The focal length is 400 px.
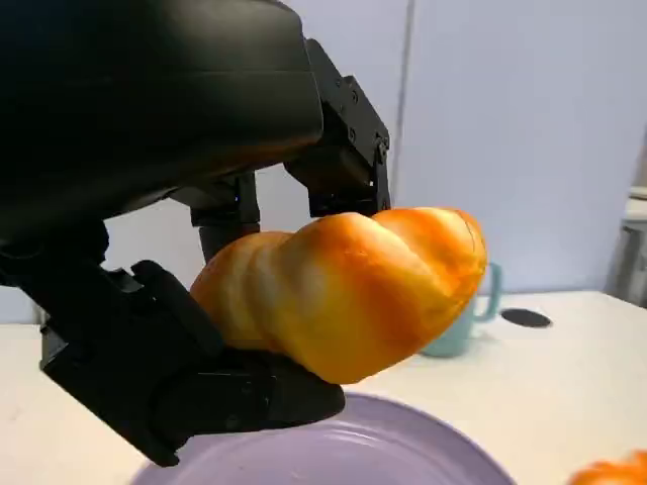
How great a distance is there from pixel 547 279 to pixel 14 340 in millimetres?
579

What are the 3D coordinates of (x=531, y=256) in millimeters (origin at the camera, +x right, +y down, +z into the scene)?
(241, 14, 472)

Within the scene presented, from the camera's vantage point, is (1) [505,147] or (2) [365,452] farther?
(1) [505,147]

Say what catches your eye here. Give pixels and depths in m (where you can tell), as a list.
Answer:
- plate (344, 450): 0.232 m
- bread roll (344, 293)

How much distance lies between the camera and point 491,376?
0.320 m

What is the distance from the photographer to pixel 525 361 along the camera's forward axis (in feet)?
1.115

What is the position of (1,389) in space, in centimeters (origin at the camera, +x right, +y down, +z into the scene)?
(-25.2, 11.3, 30.3)

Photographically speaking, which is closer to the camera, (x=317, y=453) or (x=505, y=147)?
(x=317, y=453)

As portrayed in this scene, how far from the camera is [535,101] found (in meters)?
0.426

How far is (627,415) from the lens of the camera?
27.1cm

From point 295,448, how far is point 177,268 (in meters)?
0.261

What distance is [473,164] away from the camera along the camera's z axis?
1.433 ft

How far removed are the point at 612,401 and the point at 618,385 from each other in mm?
26

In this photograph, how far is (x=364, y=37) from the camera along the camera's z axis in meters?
0.391

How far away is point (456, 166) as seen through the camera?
436 mm

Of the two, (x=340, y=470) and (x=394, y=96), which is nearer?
(x=340, y=470)

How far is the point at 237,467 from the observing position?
22.0 cm

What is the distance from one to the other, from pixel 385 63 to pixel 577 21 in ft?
0.683
